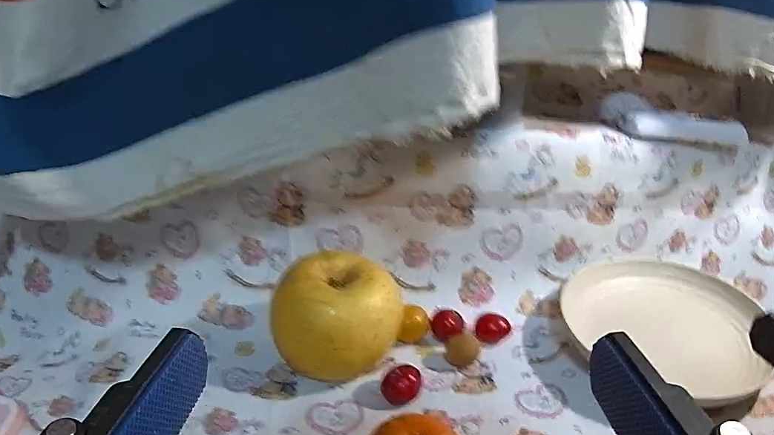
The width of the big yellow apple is 3.2 inches.
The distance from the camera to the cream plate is 12.7 inches.
